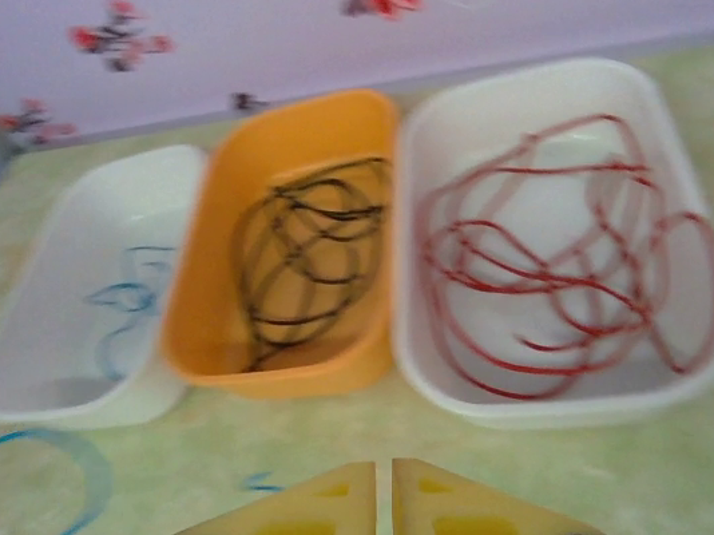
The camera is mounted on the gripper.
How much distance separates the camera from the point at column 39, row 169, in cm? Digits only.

68

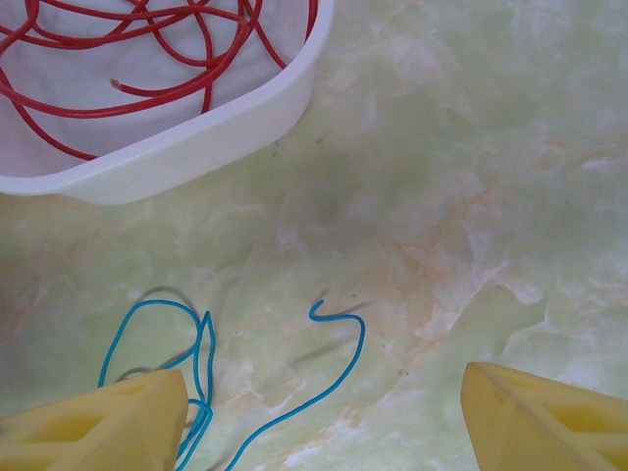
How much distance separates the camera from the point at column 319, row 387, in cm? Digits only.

18

